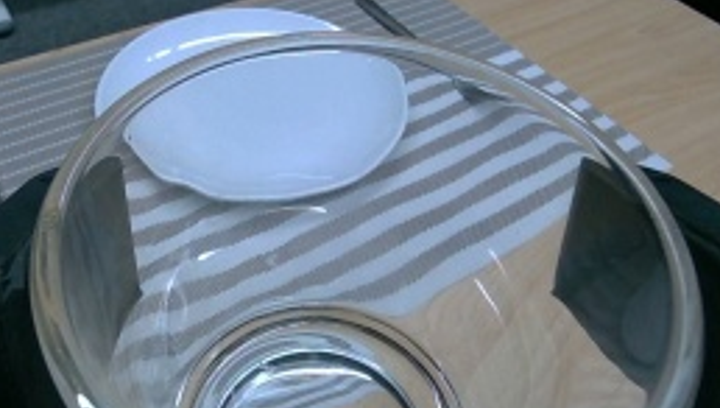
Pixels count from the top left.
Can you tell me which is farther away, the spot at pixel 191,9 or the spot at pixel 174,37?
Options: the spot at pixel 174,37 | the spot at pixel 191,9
the spot at pixel 191,9
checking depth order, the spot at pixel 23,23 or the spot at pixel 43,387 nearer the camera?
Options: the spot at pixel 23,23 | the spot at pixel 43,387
the spot at pixel 43,387
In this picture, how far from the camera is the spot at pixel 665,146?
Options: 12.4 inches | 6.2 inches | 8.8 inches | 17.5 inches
17.5 inches
